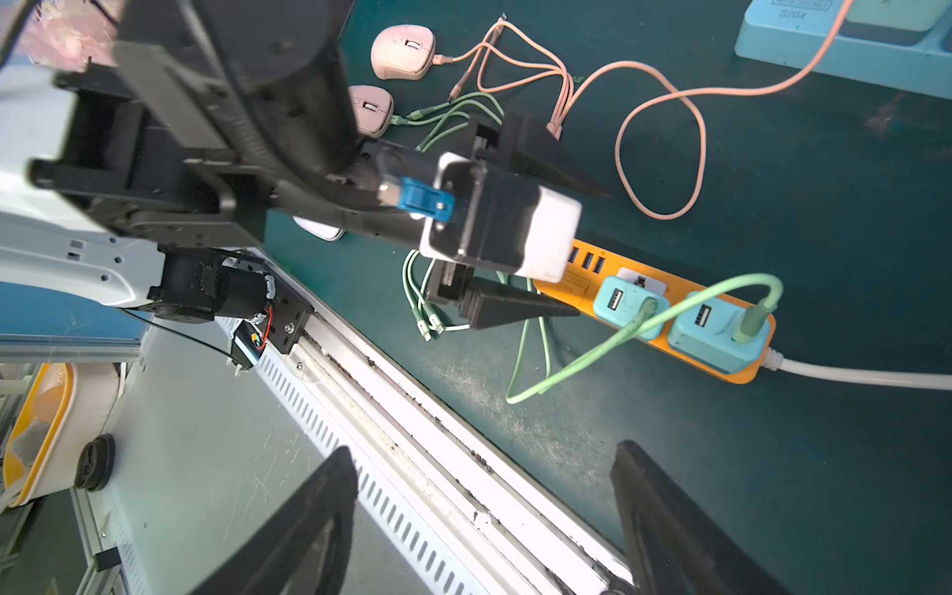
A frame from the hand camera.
The sideways correction needed to align the end effector with the teal charger plug at pixel (702, 329) is 4.8 in right.
The sideways correction needed to align the end effector with the orange power strip is 3.5 in right.
Moving straight along its axis, the tool tip reaches the level of the orange power strip after 6.8 in.
